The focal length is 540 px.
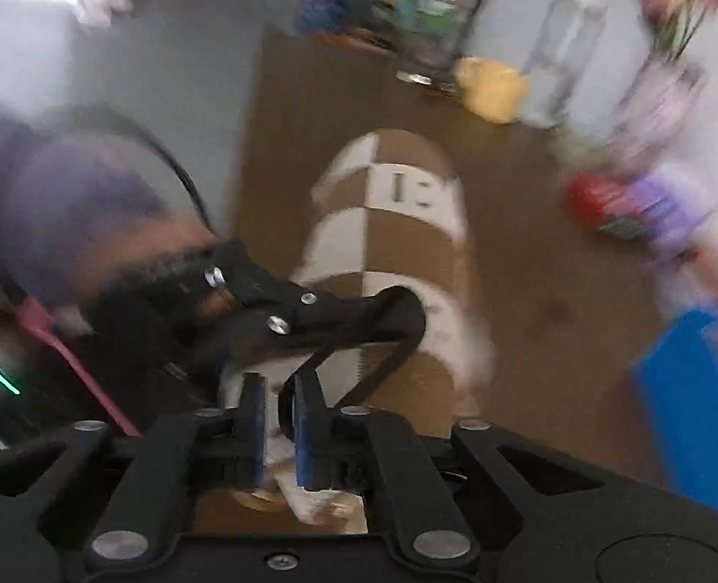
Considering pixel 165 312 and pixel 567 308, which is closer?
pixel 165 312

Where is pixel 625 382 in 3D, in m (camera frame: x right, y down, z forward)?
(0.271, 0.094, 0.498)

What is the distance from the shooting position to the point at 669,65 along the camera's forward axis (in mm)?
806

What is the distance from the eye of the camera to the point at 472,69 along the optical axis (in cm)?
93.8

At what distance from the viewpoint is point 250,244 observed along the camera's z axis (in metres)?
0.500

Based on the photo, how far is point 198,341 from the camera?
0.189m

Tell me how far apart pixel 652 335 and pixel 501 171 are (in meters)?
0.310

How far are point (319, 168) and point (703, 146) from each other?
76.8 centimetres

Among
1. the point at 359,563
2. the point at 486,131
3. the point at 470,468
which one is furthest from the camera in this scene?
the point at 486,131

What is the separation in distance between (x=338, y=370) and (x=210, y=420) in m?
0.100

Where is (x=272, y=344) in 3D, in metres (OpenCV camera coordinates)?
(-0.029, 0.018, 0.184)

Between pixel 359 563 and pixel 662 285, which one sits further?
pixel 662 285

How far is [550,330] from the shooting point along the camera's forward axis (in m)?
0.522

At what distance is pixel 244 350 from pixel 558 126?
0.916 metres

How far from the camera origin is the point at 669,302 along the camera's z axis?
62.1cm

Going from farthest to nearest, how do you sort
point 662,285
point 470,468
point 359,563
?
point 662,285, point 470,468, point 359,563

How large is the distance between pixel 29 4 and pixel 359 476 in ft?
11.417

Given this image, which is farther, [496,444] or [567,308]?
[567,308]

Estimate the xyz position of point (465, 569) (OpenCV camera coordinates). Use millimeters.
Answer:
(13, 31, 54)

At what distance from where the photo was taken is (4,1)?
237.8 cm

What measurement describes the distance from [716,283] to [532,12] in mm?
1236

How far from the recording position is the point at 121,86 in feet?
6.503

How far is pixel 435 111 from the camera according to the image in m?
0.828
